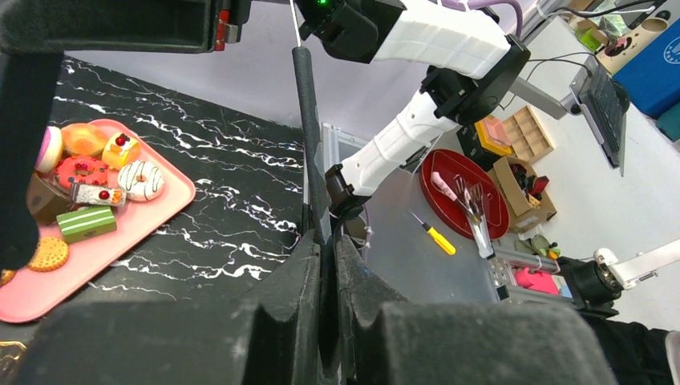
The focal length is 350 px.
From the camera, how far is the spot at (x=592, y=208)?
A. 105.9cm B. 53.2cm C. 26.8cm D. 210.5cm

D.

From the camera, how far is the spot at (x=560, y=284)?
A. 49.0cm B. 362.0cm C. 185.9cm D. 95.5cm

D.

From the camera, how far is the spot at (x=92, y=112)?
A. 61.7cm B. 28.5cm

A.

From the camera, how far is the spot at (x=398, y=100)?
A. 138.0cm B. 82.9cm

B.

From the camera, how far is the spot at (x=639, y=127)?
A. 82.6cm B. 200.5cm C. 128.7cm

B.

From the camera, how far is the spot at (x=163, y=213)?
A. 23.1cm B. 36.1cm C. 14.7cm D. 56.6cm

D.

